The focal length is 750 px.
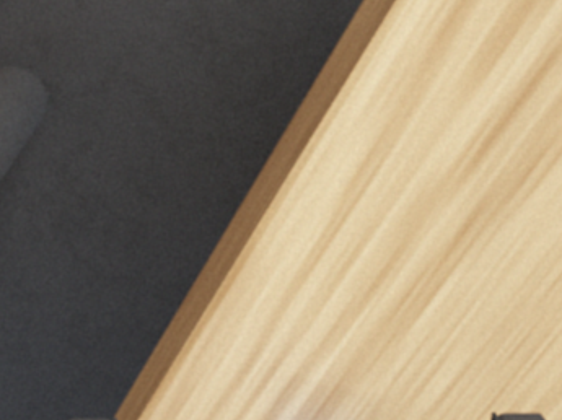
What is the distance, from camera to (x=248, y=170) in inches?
43.62

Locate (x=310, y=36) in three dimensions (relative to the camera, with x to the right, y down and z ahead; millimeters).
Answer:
(39, -236, 1055)

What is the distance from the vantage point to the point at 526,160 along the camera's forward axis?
0.653 feet

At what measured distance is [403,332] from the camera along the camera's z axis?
0.697ft

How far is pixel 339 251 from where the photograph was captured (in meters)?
0.201

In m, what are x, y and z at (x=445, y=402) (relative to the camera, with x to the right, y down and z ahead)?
(0.048, 0.057, 0.223)

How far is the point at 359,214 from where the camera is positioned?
0.198 metres

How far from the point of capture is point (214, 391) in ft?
0.693

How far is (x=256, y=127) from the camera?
3.569ft

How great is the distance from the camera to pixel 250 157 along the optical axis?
110.1cm

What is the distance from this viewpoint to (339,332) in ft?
0.688
